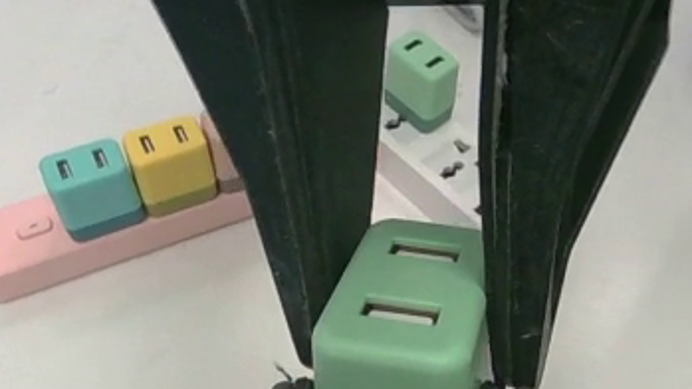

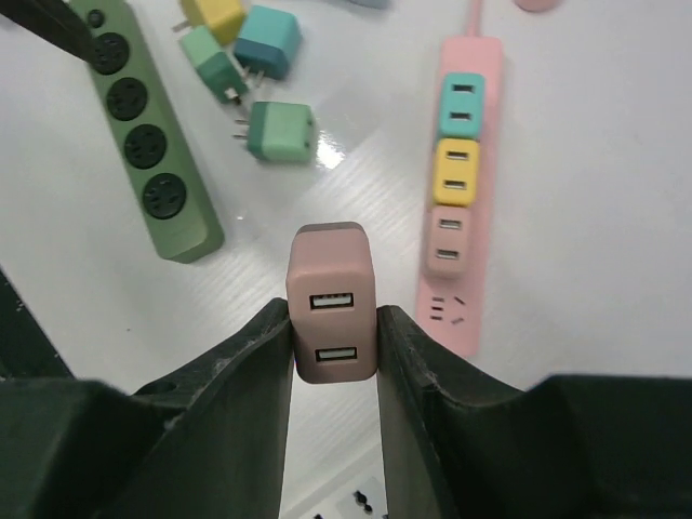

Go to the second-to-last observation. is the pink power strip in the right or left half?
left
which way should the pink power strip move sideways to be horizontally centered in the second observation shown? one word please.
left
